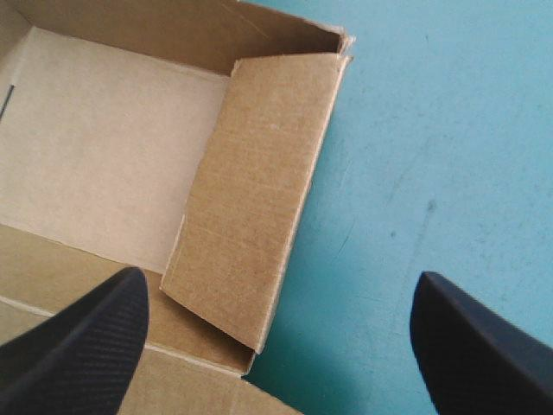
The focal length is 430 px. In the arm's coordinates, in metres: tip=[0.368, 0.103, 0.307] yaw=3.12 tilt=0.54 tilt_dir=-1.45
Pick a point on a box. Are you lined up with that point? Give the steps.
Box: pixel (164, 123)
Going straight down, the gripper lands at: (298, 275)
Gap right in the image ≈ -0.117 m
Gap up in the image ≈ 0.126 m
Image right, in the arm's axes = (cos(yaw), sin(yaw)) = (cos(3.12), sin(3.12)) = (-1.000, 0.022)
Image up, in the arm's axes = (-sin(yaw), cos(yaw)) = (-0.022, -1.000)
Move = gap right * image right + gap up * image up = -0.117 * (-1.000, 0.022) + 0.126 * (-0.022, -1.000) = (0.114, -0.129) m
Target = tip + move = (0.368, 0.103) + (0.114, -0.129) = (0.482, -0.026) m
Length of the move = sqrt(0.114^2 + (-0.129)^2) = 0.172 m
Lined up (within 0.02 m)? 0.172 >= 0.02, so no
